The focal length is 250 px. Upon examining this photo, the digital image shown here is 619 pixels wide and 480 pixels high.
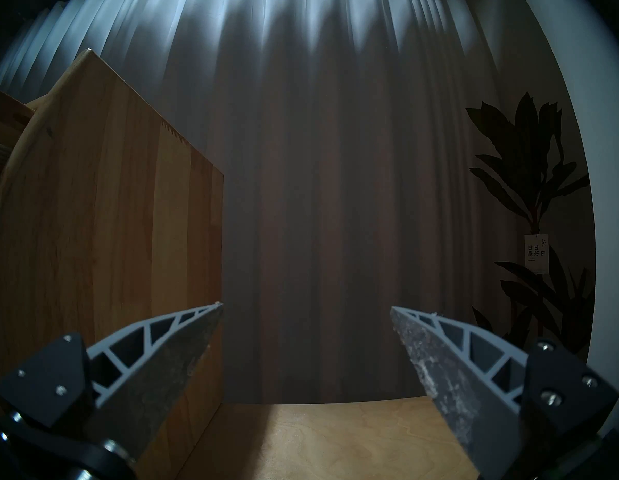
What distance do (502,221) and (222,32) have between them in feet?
4.915

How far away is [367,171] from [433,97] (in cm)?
45.7

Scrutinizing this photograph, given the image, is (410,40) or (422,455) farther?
(410,40)

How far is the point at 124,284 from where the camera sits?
0.175m

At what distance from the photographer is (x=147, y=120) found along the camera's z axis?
0.198 m

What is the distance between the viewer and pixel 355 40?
1.025 m

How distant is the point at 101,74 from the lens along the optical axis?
0.136 m

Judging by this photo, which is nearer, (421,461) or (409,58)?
(421,461)

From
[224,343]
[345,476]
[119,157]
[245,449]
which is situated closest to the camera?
[119,157]

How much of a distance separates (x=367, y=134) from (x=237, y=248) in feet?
2.222

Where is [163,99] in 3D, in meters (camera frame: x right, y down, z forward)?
(-0.634, -0.610, 0.980)

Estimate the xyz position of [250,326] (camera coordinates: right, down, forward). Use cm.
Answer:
(-21.7, 31.6, 90.4)

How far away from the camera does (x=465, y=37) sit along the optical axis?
3.439 feet

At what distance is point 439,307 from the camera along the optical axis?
93.4 cm

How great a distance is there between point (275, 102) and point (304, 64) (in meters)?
0.221

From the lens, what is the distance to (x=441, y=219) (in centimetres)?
96.2

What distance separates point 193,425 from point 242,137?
95.5 centimetres

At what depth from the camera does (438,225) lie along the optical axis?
955 millimetres

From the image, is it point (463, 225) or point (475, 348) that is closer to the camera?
point (475, 348)

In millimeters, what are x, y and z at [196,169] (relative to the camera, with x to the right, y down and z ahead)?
(-143, -89, 307)

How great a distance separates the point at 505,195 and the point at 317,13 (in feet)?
3.692

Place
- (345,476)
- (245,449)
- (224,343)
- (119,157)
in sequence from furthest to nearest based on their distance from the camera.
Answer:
(224,343) > (245,449) > (345,476) > (119,157)

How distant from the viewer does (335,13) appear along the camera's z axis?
101.1 cm
